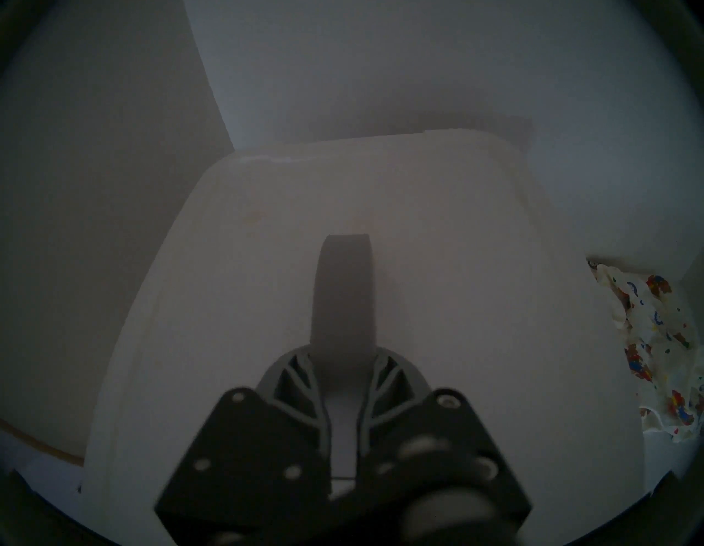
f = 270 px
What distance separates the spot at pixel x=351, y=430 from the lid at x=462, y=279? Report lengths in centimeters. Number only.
10.1

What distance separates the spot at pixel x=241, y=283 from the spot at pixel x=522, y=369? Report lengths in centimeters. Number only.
16.4

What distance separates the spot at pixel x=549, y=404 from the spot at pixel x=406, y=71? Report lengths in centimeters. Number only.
37.9

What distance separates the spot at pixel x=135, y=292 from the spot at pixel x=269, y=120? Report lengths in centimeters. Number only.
32.3

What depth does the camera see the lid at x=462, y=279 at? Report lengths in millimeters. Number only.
151

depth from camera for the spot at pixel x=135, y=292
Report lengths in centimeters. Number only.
31.6

